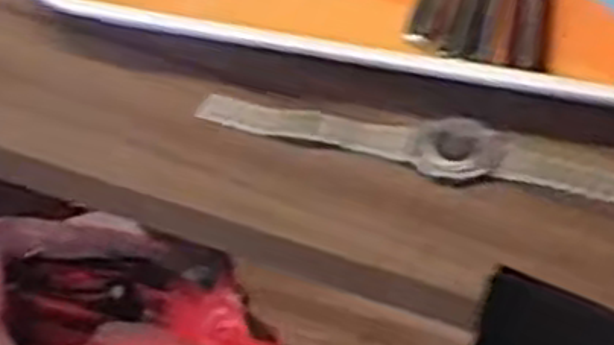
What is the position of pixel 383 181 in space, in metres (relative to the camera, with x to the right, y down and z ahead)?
(0.033, 0.004, 0.461)

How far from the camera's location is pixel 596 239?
17.24 inches

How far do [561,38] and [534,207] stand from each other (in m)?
0.092

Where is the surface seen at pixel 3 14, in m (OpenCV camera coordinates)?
(-0.148, -0.078, 0.553)

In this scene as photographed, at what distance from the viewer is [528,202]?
0.452 metres

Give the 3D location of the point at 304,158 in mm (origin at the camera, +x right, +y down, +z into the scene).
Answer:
(-1, -6, 464)

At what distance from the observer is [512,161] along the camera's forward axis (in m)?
0.459

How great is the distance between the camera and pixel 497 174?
45.8cm

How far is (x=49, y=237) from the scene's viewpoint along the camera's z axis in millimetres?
825

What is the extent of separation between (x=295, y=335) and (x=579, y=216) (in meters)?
0.458

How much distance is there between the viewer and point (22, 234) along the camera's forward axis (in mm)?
817

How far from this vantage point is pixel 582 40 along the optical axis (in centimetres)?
50.1

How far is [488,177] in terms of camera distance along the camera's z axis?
1.504ft

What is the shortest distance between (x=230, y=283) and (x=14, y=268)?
0.188m

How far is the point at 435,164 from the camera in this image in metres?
0.463

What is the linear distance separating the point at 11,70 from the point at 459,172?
248 millimetres

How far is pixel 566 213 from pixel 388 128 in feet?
0.293
